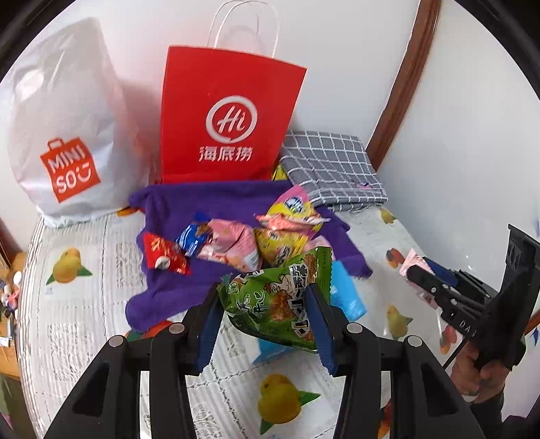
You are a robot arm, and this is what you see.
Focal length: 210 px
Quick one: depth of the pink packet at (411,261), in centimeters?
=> The depth is 19.9 centimeters.
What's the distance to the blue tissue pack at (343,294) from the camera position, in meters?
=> I'd estimate 0.243 meters.
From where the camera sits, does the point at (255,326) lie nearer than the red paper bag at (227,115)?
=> Yes.
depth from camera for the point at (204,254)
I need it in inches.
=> That's 11.1 inches.
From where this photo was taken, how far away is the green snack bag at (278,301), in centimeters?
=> That's 10.5 centimeters.
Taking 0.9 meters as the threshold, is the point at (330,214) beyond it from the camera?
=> No.
